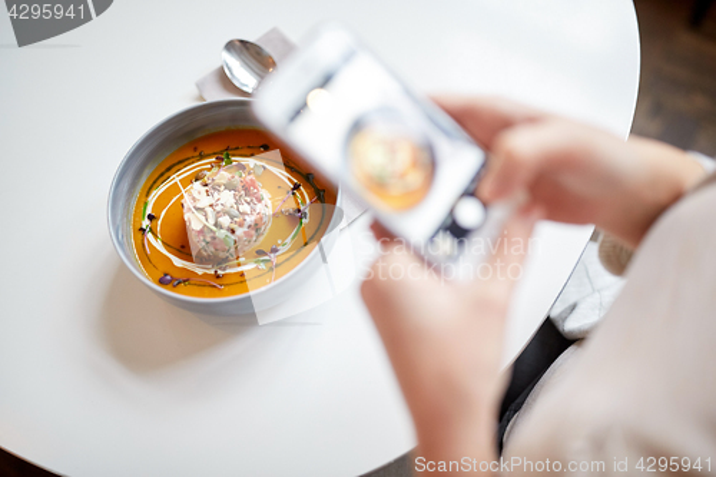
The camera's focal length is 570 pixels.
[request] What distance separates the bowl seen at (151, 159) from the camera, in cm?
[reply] 43.7 centimeters
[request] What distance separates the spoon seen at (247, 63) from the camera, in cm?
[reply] 48.9 centimeters
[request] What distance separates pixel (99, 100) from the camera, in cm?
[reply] 49.7 centimeters
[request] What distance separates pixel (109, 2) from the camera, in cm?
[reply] 53.2 centimeters
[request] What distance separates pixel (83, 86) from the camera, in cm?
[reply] 50.2 centimeters
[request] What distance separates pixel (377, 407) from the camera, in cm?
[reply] 41.9 centimeters
